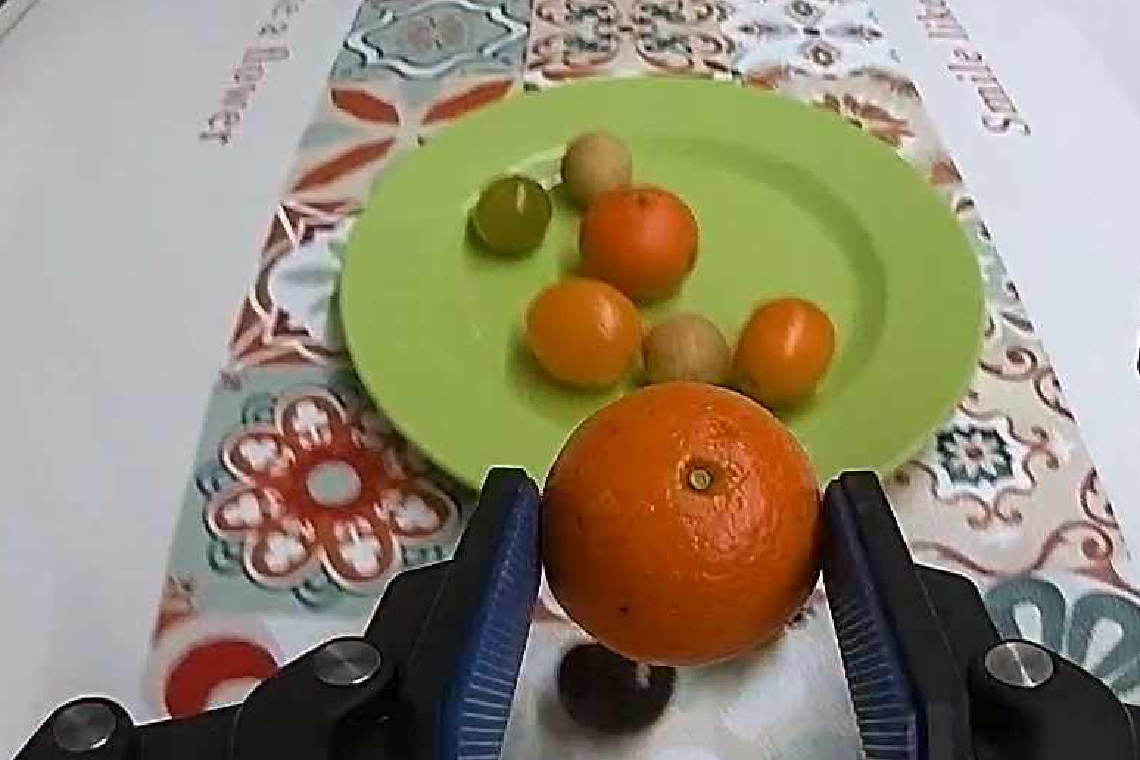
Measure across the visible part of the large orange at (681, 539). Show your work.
Physical size ≈ 3.7 cm
Edge pixels: (681, 382), (681, 665)
Apparent size = 665 - 382 = 283 px
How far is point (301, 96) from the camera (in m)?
0.404
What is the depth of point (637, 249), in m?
0.293
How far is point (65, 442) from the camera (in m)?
0.251
